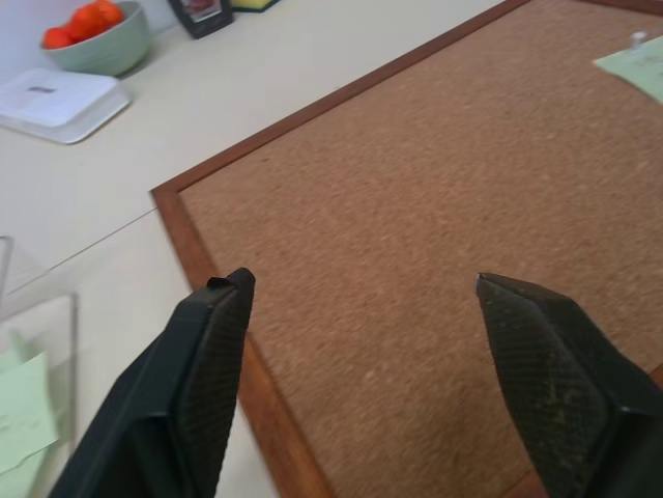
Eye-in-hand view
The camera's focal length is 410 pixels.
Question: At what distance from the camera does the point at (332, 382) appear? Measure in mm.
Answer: Around 175 mm

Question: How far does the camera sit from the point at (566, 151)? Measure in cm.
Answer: Around 22.8 cm

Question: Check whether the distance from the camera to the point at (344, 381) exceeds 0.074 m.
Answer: Yes

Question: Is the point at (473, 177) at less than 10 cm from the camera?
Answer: No

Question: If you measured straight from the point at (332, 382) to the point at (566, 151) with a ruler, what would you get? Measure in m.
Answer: Around 0.181 m

